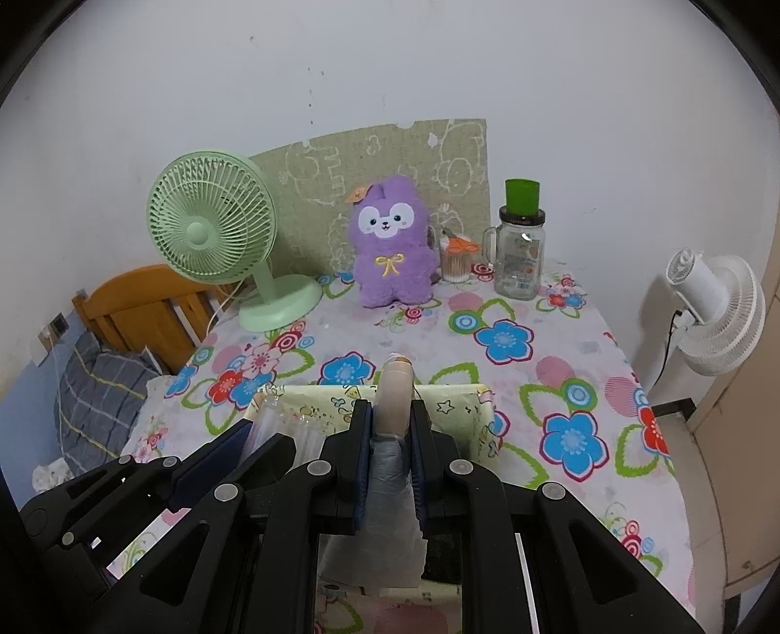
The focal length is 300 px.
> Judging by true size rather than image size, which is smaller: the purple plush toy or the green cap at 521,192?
the green cap
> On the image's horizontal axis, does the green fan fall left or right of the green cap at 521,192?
left
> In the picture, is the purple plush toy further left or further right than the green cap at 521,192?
left
